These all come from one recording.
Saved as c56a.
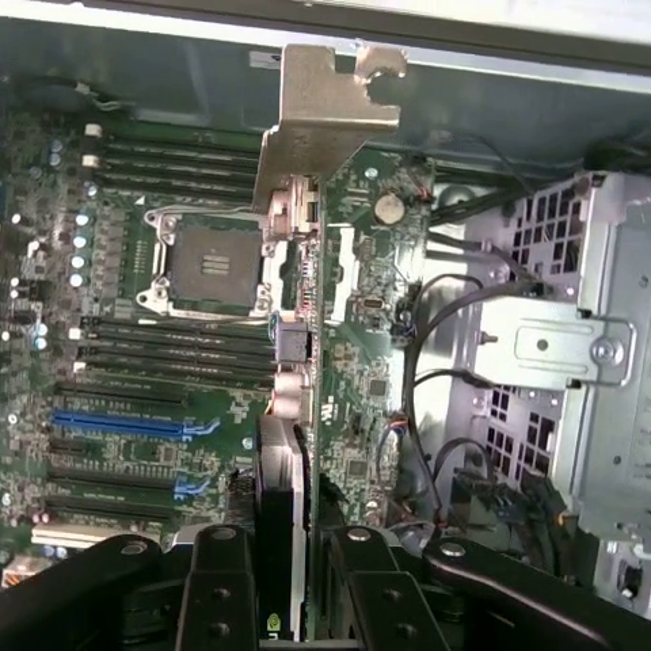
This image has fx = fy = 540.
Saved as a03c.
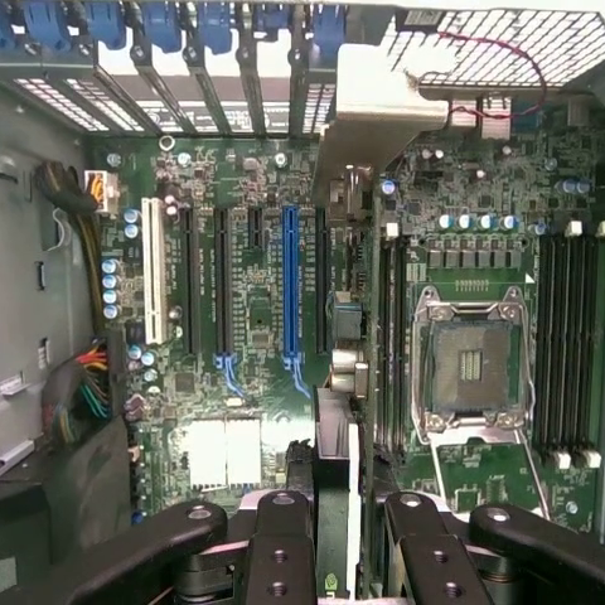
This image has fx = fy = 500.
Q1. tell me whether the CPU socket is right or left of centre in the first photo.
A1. left

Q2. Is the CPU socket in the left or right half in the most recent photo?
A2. right

